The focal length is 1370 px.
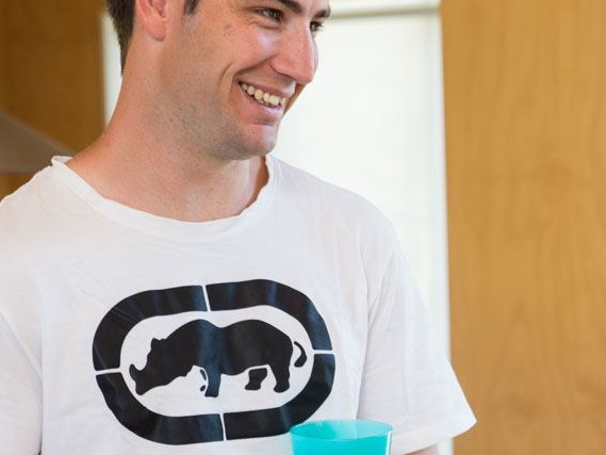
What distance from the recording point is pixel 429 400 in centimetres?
168

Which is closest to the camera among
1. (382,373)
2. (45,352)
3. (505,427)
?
(45,352)

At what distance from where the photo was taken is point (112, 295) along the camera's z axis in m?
1.43

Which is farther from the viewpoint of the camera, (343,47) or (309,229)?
(343,47)

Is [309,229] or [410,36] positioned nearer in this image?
[309,229]

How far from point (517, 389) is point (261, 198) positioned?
1.49m

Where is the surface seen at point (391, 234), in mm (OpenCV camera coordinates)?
(110, 9, 1699)

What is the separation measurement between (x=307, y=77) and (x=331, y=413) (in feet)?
1.24

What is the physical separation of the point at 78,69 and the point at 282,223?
3.89 metres

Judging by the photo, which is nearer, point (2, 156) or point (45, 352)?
point (45, 352)

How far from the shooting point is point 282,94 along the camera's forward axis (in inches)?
61.1

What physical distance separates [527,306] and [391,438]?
51.3 inches

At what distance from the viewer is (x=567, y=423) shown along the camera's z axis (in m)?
2.86

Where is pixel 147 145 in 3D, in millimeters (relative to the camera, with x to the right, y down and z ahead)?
(-168, -89, 1541)

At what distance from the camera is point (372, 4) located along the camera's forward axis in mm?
4657

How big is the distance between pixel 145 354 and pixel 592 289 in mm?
1588

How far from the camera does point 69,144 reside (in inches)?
209

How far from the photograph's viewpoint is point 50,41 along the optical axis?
17.7 feet

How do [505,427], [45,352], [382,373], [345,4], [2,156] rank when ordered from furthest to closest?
[345,4] > [505,427] > [2,156] > [382,373] > [45,352]

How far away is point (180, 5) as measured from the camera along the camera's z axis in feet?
5.10

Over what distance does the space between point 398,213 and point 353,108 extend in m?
0.40

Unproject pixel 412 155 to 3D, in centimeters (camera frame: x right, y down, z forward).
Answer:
(38, -25, 472)

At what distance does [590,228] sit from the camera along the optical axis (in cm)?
282
